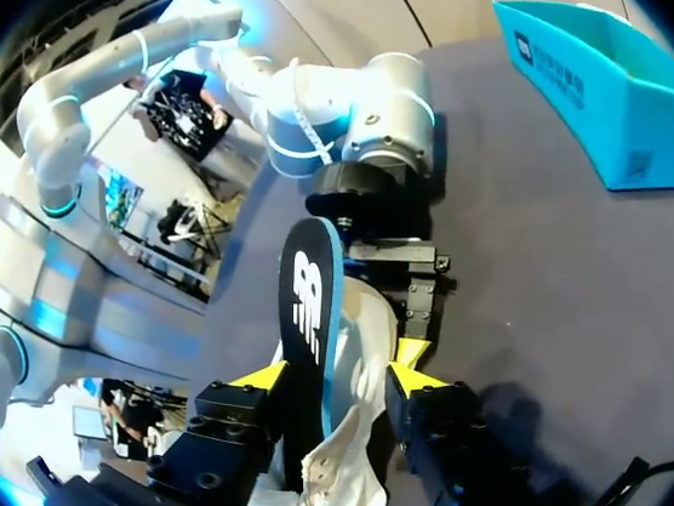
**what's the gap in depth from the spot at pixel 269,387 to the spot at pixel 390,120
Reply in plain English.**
Taking the spot at pixel 269,387 as the reference, the spot at pixel 390,120 is farther away by 13.1 cm.

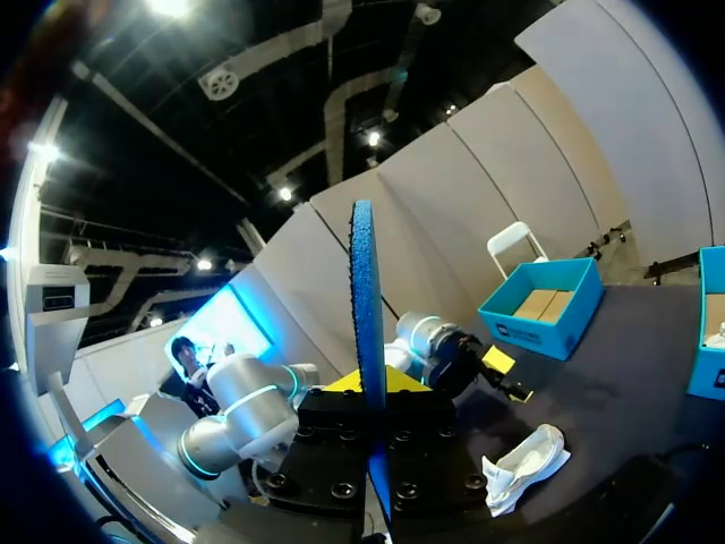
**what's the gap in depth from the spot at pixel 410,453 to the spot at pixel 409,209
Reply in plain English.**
Taking the spot at pixel 410,453 as the reference, the spot at pixel 409,209 is farther away by 196.8 cm.

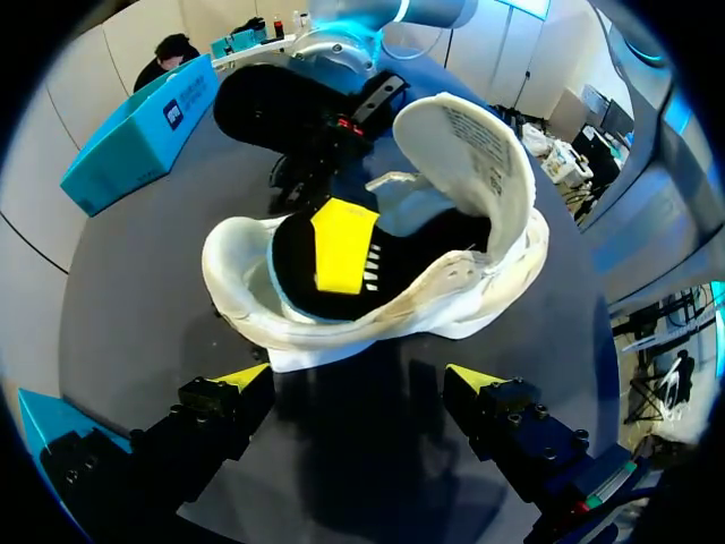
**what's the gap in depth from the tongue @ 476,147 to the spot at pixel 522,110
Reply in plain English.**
Taking the tongue @ 476,147 as the reference, the spot at pixel 522,110 is farther away by 149.1 cm.

